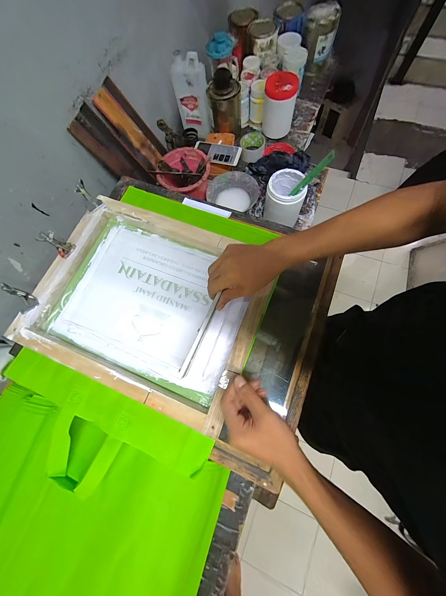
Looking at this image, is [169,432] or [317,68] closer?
[169,432]

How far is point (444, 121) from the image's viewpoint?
1644 millimetres

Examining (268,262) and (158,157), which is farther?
(158,157)

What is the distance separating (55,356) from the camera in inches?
15.68

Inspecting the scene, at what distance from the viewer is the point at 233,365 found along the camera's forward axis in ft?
1.253

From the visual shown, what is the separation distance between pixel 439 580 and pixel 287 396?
0.237 meters

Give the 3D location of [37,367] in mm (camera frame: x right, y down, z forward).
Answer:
(-377, 140, 432)

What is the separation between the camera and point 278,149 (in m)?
0.741

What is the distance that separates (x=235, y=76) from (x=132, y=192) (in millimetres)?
514

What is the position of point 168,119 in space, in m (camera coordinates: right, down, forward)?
(-0.185, -0.605, 0.723)

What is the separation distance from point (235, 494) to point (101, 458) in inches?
12.69

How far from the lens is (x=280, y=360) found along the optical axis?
52.6 cm

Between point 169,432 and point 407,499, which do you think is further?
point 169,432

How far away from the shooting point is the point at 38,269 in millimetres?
574

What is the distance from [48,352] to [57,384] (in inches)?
2.79

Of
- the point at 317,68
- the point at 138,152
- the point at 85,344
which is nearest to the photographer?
the point at 85,344

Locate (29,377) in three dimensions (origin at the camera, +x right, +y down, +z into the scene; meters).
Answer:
(-0.388, 0.160, 0.426)

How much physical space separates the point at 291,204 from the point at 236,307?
1.004 feet

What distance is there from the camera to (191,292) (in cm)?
46.4

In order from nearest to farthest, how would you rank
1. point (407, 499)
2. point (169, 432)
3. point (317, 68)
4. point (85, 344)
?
point (407, 499) → point (169, 432) → point (85, 344) → point (317, 68)

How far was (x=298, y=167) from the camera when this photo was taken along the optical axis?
678 mm

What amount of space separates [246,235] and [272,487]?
490 millimetres

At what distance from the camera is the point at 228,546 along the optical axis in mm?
461
